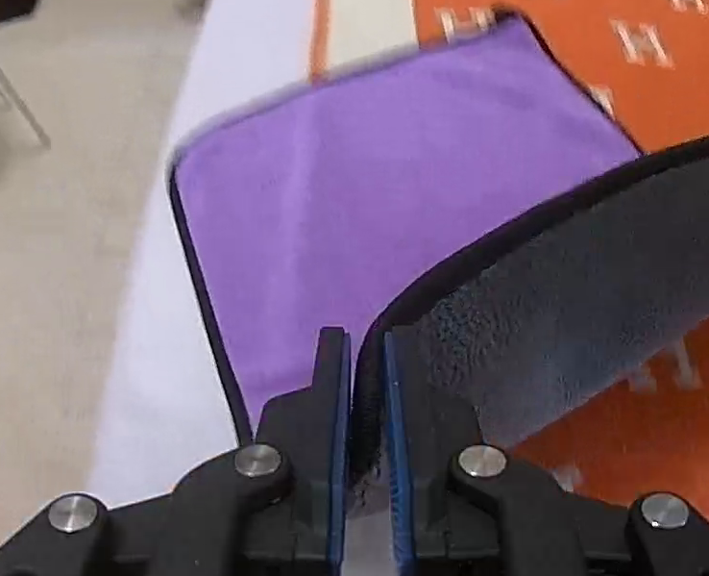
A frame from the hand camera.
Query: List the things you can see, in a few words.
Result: Gripper, purple and grey cloth, orange patterned fabric, white covering, floor
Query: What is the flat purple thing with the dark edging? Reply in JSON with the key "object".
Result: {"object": "cloth"}
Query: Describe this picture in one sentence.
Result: A black gripper holds the dark edge of a folded purple and grey cloth lying over a white surface and an orange fabric patterned with letter Hs.
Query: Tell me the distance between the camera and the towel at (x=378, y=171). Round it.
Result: ~35 centimetres
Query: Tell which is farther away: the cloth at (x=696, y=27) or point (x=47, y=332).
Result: point (x=47, y=332)
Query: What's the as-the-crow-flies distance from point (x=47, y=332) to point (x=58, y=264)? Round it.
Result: ~17 centimetres
